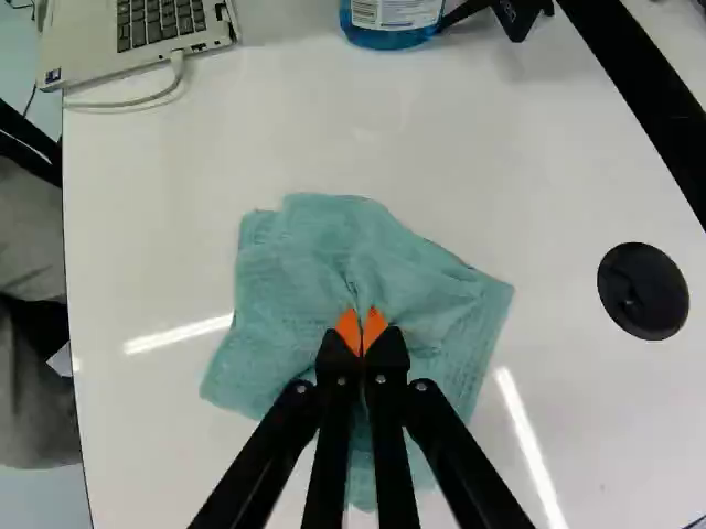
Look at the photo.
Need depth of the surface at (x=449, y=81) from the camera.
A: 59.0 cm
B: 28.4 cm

B

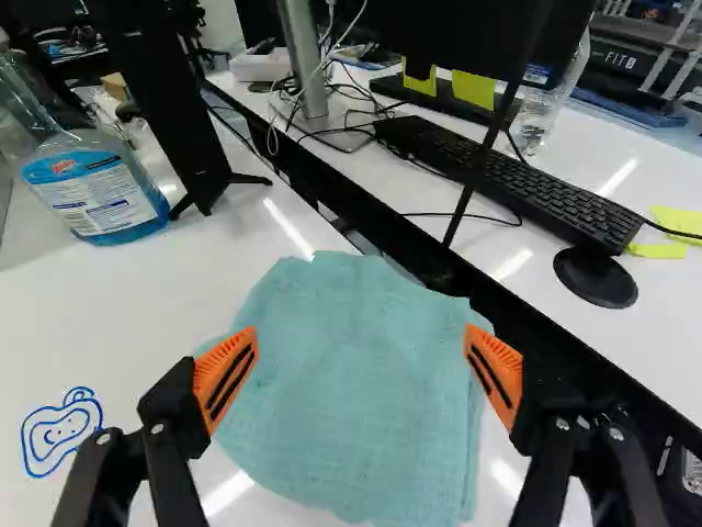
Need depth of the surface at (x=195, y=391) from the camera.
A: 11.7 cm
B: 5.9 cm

A

